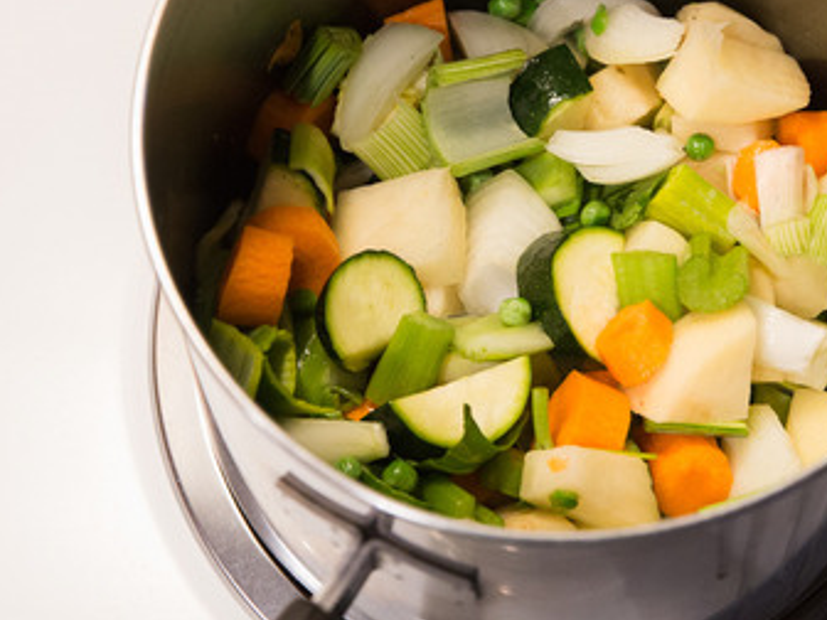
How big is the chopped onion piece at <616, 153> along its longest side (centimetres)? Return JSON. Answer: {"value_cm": 3.8}
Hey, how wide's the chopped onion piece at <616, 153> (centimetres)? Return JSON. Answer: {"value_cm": 1.5}
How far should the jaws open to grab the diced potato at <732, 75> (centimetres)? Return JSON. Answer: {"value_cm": 2.7}
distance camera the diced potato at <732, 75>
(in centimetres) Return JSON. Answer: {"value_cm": 57.0}
